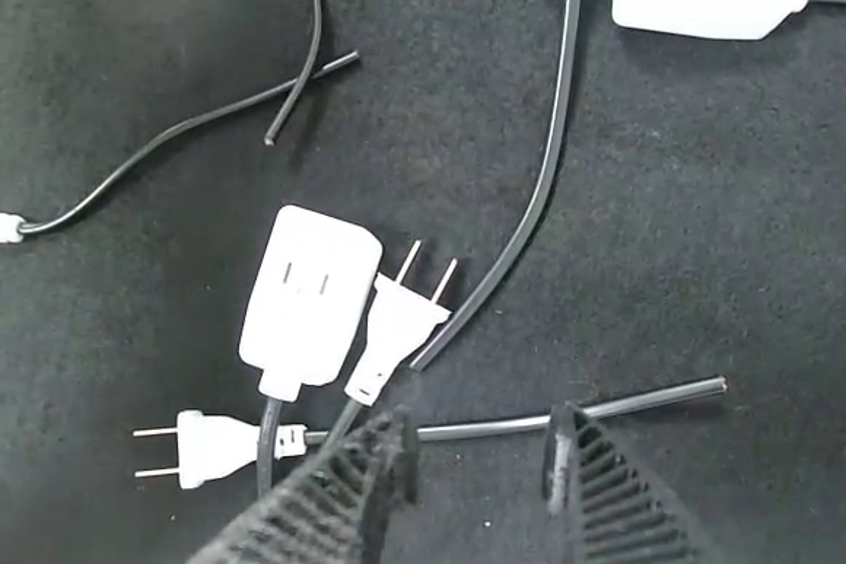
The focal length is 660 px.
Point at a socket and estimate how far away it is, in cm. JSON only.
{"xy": [304, 292], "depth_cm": 19.5}
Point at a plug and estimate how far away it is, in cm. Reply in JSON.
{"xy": [396, 325], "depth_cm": 19.9}
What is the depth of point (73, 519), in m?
0.217
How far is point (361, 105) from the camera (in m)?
0.212
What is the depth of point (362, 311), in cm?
20.5
